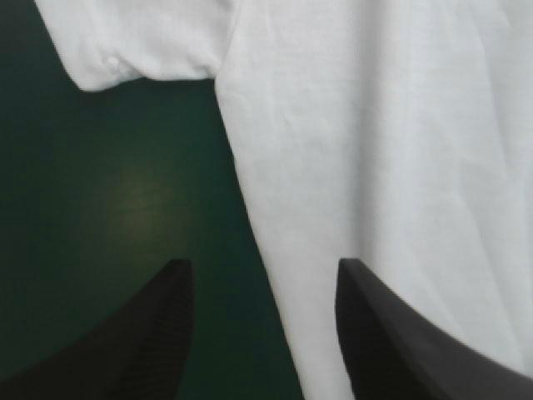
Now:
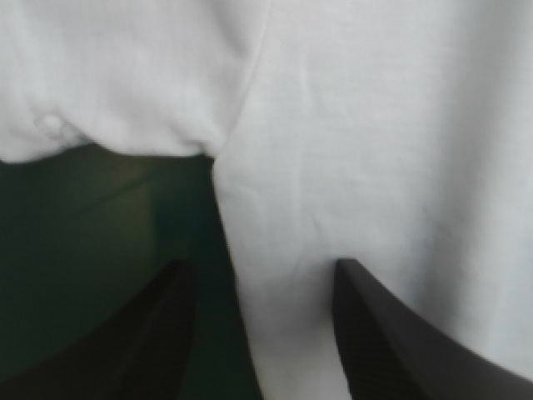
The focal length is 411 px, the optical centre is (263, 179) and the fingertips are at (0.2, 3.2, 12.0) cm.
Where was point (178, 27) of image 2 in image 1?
out of view
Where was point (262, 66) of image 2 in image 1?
[242, 14]
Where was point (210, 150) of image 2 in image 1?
[212, 71]
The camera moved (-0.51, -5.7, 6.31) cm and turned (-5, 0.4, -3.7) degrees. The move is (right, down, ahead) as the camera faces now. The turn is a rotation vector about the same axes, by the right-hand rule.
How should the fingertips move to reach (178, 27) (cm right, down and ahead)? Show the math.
In image 1: out of view, so can't triangulate
Estimated depth ≈ 11.0 cm
Right of the camera = (x − centre x) × depth ÷ focal length = (178 − 263) × 11.0 ÷ 411 = -2.3 cm
Down from the camera = (y − centre y) × depth ÷ focal length = (27 − 179) × 11.0 ÷ 411 = -4.1 cm
Offset = (right, down, depth) − fingertips = (-2.3, -4.1, 11.0) − (0.2, 3.2, 12.0) = (-2.5, -7.3, -1.0) cm
Between the fingers? no
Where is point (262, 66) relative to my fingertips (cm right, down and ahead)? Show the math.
In image 1: (242, 14)
Lens distortion: small
Without the rotation = (242, 14) rotated by (5, -0.4, 3.7) degrees = (251, -30)
Parallax in y = -30 − 66 = -96 px
Pixels from centre = -30 − 179 = -209 px
Depth = (focal length × move down − pixels from centre × move ahead) ÷ parallax = (411 × (-5.7) − (-209) × 6.31) ÷ (-96) = (-2342.7 − (-1318.79)) ÷ (-96) = -1023.91 ÷ (-96) = 10.7 cm
Right of the camera = (x − centre x) × depth ÷ focal length = (262 − 263) × 10.7 ÷ 411 = 0.0 cm
Down from the camera = (y − centre y) × depth ÷ focal length = (66 − 179) × 10.7 ÷ 411 = -2.9 cm
Offset = (right, down, depth) − fingertips = (0.0, -2.9, 10.7) − (0.2, 3.2, 12.0) = (-0.2, -6.1, -1.3) cm
Between the fingers? no
